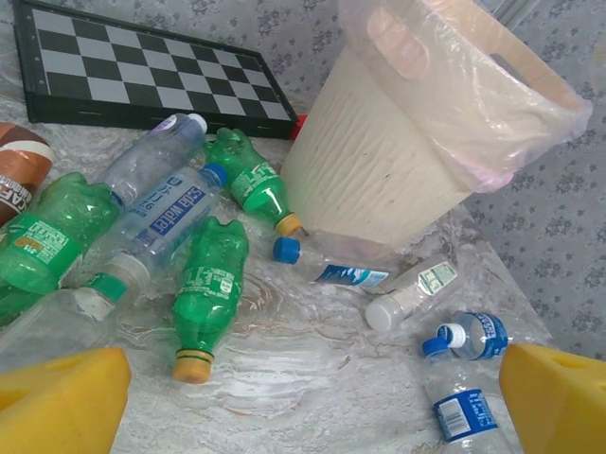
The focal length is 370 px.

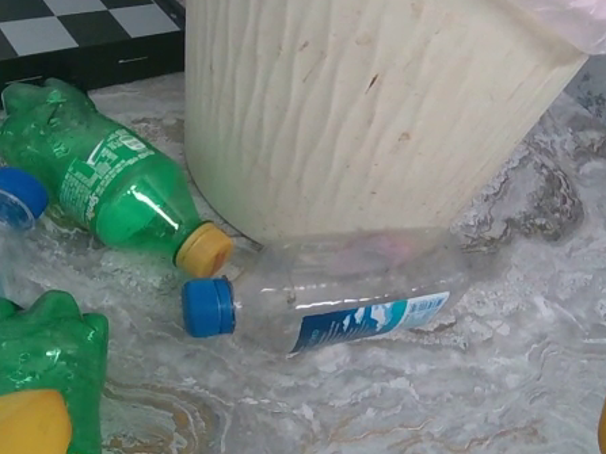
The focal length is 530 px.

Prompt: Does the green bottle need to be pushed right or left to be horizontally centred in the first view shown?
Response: right

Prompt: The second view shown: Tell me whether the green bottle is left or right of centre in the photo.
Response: left

